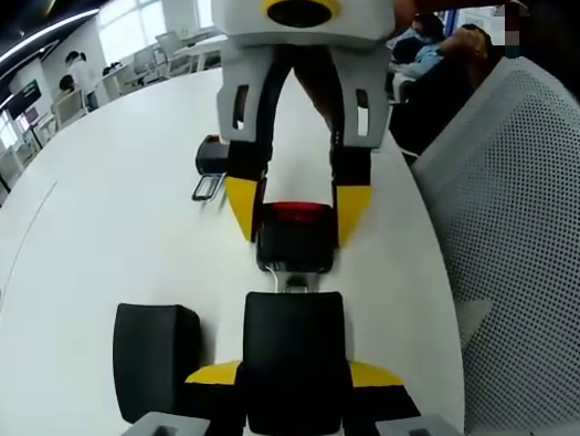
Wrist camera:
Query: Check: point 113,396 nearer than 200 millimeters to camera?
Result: yep
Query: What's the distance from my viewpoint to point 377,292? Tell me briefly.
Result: The camera depth at point 377,292 is 142 millimeters.
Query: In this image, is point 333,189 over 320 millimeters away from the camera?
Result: nope
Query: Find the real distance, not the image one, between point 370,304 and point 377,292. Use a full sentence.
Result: Measured in 3D, the distance from point 370,304 to point 377,292 is 10 millimeters.
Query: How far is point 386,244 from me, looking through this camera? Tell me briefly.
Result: The range from the camera to point 386,244 is 166 millimeters.
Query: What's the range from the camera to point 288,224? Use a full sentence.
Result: The estimated depth of point 288,224 from the camera is 155 millimeters.
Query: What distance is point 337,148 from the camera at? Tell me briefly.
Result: Looking through the camera, point 337,148 is about 135 millimeters away.
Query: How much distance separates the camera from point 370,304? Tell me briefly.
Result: The camera sees point 370,304 at a depth of 137 millimeters.
